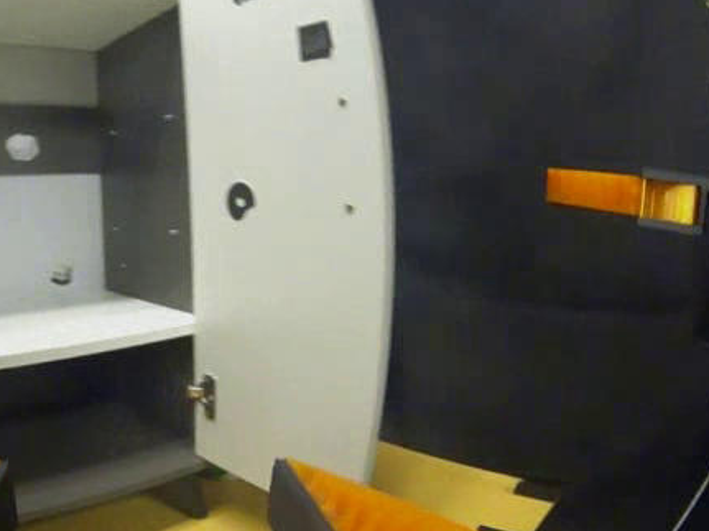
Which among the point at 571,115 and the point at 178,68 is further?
the point at 571,115

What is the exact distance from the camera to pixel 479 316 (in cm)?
127.4

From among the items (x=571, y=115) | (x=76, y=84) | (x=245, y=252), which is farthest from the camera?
(x=571, y=115)

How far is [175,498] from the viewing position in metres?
0.63

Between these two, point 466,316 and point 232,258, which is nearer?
point 232,258

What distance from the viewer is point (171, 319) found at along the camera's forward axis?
57.1 cm

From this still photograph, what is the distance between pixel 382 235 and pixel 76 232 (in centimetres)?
50.4

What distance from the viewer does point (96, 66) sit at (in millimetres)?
689

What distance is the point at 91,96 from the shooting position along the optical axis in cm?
68.8

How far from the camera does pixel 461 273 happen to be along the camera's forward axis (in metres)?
1.28

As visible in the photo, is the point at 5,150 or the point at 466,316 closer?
the point at 5,150

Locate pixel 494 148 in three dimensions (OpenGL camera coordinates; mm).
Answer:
(367, 309, -1261)

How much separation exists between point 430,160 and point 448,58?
318 millimetres

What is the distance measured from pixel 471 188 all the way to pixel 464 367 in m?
0.48

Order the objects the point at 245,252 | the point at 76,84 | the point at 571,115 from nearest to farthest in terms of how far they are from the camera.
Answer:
the point at 245,252, the point at 76,84, the point at 571,115

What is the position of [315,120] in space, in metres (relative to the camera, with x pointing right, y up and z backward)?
(-0.029, 0.140, -0.439)

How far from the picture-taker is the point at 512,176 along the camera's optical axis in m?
1.25

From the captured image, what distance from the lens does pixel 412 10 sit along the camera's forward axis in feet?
4.33

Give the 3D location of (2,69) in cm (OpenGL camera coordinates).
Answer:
(-46.9, 32.1, -56.6)

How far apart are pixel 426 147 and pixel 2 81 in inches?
39.11

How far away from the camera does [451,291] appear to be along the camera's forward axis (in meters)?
1.29

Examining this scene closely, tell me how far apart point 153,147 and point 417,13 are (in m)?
1.04

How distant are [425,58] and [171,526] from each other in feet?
4.34
